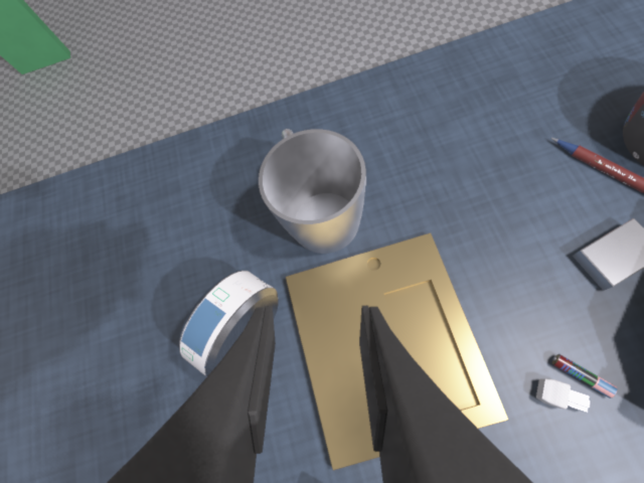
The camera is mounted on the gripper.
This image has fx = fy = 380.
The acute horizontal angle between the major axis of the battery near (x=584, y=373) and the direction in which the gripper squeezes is 35 deg.
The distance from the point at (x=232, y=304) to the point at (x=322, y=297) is 9 centimeters.
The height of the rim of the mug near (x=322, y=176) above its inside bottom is 9 centimeters.
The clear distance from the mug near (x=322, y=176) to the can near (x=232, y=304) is 5 centimeters.
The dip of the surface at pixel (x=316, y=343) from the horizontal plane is 0 deg.
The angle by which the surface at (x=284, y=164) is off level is 87 deg.
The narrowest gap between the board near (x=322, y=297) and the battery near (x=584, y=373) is 5 centimeters.
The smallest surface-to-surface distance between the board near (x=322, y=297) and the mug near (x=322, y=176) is 1 centimeter.
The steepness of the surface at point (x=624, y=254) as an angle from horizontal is 0 deg.
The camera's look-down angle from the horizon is 68 deg.
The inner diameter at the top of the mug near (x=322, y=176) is 8 centimeters.
